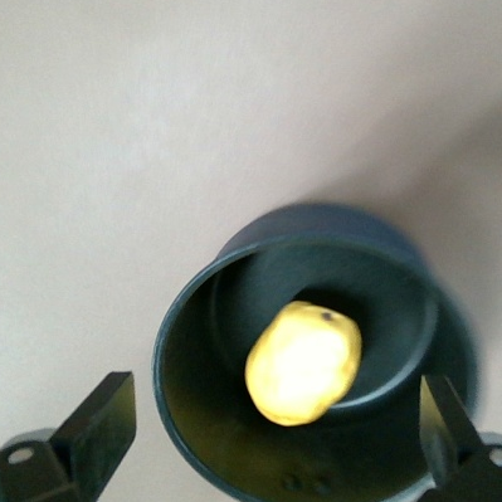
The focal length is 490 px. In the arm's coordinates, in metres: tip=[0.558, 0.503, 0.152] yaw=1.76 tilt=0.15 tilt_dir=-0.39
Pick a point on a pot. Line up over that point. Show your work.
Pot: pixel (196, 330)
Going straight down, the gripper lands at: (313, 243)
Offset right in the picture ≈ -0.073 m
Offset up in the picture ≈ -0.050 m
Picture right, in the arm's axes = (cos(yaw), sin(yaw)) = (cos(1.76), sin(1.76)) = (-0.188, 0.982)
Picture up, in the arm's axes = (-sin(yaw), cos(yaw)) = (-0.982, -0.188)
Move = offset right × picture right + offset up × picture up = -0.073 × (-0.188, 0.982) + (-0.050) × (-0.982, -0.188) = (0.063, -0.062) m
Target = tip + move = (0.558, 0.503) + (0.063, -0.062) = (0.621, 0.441) m
Distance to move = √(0.063² + (-0.062)²) = 0.088 m
Already lined up (within 0.02 m)? 0.088 ≥ 0.02, so no
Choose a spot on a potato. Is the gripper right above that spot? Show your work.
Potato: pixel (302, 364)
Going straight down, the gripper lands at: (313, 243)
Offset right in the picture ≈ -0.003 m
Offset up in the picture ≈ -0.054 m
Picture right, in the arm's axes = (cos(yaw), sin(yaw)) = (cos(1.76), sin(1.76)) = (-0.188, 0.982)
Picture up, in the arm's axes = (-sin(yaw), cos(yaw)) = (-0.982, -0.188)
Move = offset right × picture right + offset up × picture up = -0.003 × (-0.188, 0.982) + (-0.054) × (-0.982, -0.188) = (0.054, 0.007) m
Target = tip + move = (0.558, 0.503) + (0.054, 0.007) = (0.612, 0.510) m
Distance to move = √(0.054² + 0.007²) = 0.054 m
Lined up (within 0.02 m)? 0.054 ≥ 0.02, so no
